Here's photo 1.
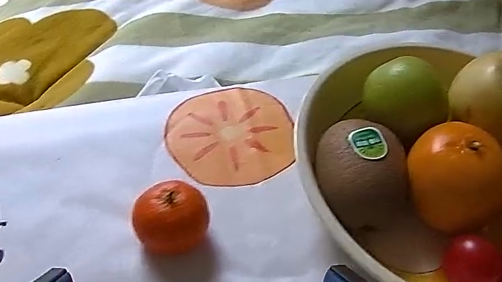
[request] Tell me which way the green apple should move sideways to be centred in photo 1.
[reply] left
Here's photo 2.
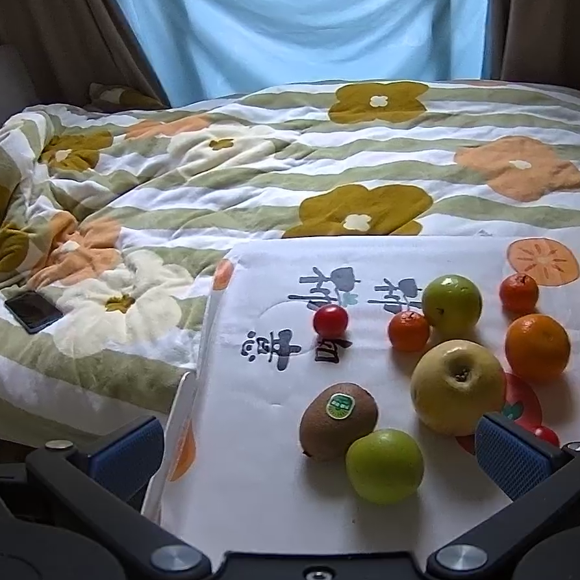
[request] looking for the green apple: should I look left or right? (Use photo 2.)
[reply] right
